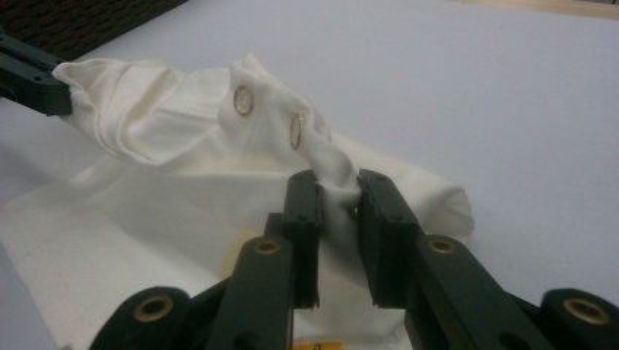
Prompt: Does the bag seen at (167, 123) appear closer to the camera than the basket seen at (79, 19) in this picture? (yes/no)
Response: Yes.

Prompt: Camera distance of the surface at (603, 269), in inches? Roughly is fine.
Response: 6 inches.

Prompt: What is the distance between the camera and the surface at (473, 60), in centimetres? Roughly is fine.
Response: 30 centimetres.

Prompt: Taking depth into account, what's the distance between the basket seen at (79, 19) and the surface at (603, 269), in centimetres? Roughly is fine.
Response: 54 centimetres.

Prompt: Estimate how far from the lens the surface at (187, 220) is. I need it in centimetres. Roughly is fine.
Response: 21 centimetres.

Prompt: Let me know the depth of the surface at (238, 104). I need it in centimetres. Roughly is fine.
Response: 14 centimetres.

